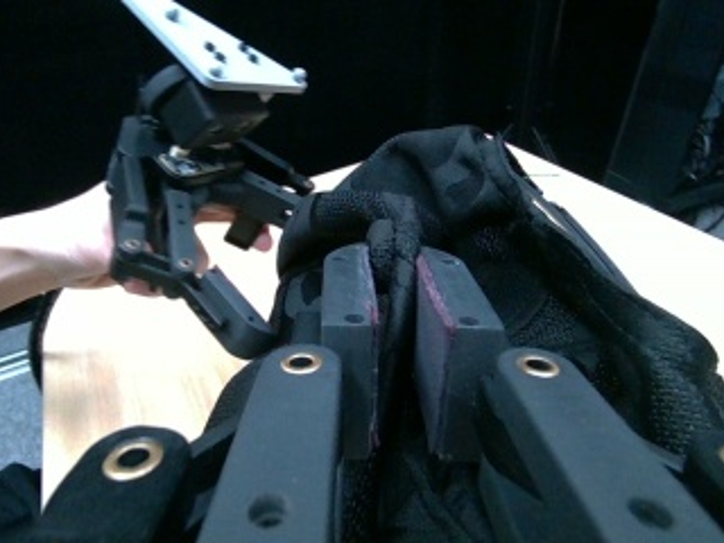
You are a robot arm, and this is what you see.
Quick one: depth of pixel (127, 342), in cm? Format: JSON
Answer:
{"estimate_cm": 41.0}
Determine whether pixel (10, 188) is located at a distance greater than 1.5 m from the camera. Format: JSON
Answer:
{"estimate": false}
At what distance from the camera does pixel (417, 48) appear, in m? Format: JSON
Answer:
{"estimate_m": 1.174}
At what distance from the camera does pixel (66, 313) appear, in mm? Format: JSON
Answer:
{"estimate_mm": 445}
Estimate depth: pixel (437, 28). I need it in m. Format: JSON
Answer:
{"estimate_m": 1.170}
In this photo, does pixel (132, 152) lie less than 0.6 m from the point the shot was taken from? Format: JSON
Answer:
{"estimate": true}
